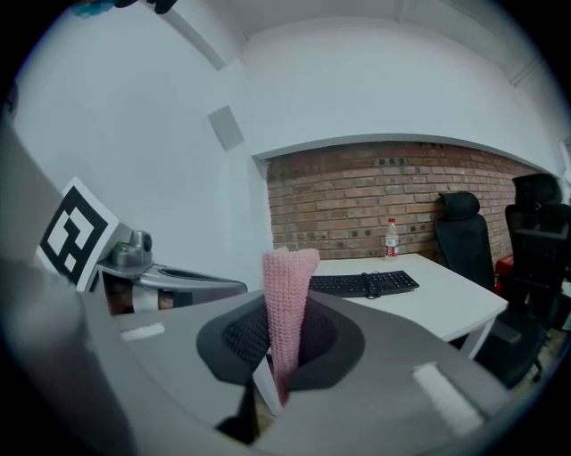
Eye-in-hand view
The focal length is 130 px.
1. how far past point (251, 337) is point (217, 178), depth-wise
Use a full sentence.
With point (251, 337) set to zero depth, point (217, 178) sits at 59.9 centimetres.
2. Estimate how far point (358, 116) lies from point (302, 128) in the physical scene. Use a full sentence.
The distance of point (302, 128) from point (358, 116) is about 31.1 centimetres.
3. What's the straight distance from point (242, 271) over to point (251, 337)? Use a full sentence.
The segment joining point (242, 271) and point (251, 337) has a length of 69.9 centimetres.
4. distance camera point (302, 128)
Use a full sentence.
Point (302, 128) has a depth from the camera of 64.2 centimetres.
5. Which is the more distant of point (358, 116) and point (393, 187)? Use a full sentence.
Seen from the camera, of point (358, 116) and point (393, 187) the further one is point (393, 187).
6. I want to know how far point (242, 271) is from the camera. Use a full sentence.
Judging by eye, point (242, 271) is 70.4 centimetres from the camera.
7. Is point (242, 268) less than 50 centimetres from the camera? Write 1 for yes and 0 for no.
0
